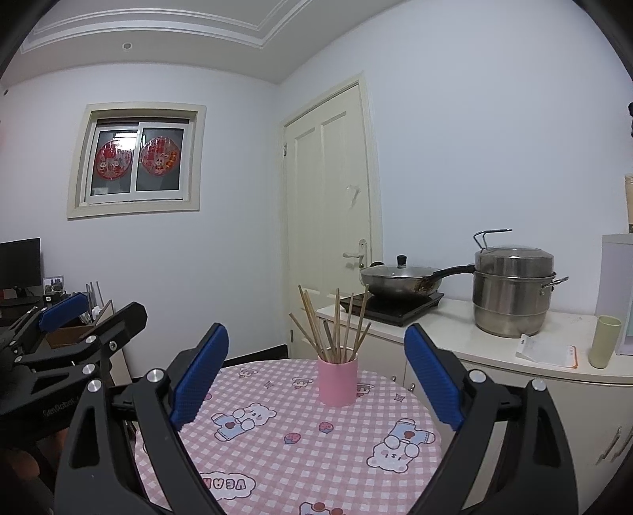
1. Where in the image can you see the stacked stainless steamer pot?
column 512, row 291
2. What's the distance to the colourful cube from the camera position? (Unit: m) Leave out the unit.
not in view
